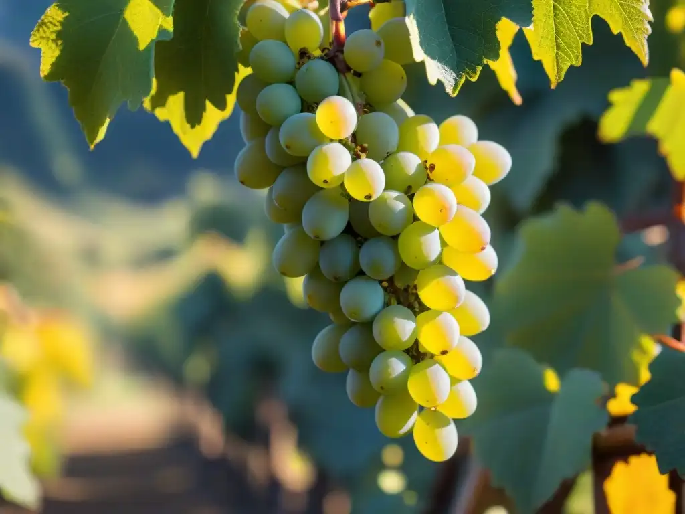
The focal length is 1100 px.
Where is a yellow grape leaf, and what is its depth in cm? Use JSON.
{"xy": [506, 60], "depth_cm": 45.4}
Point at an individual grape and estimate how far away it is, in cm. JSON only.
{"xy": [466, 231], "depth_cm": 40.6}
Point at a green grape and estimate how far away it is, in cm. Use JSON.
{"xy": [440, 287], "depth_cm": 40.1}
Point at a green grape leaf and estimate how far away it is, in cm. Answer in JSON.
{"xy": [580, 295], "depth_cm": 65.3}
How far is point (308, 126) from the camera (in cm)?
39.8
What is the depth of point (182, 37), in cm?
43.4
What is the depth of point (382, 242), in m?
0.402
